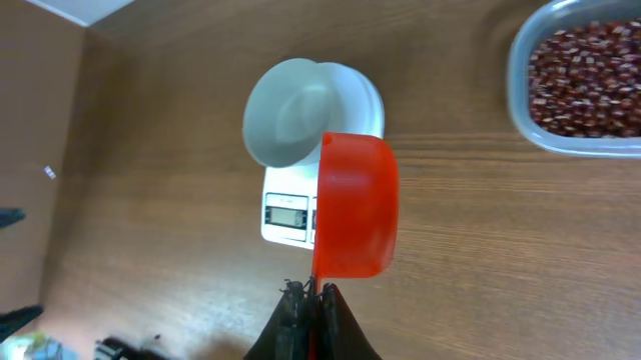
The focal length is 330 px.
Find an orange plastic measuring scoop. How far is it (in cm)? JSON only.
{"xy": [357, 203], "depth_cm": 9.4}
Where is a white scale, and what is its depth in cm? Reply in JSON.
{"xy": [287, 218], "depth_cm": 40.7}
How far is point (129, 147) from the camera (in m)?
0.679
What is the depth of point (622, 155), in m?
0.210
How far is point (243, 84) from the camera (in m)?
0.516
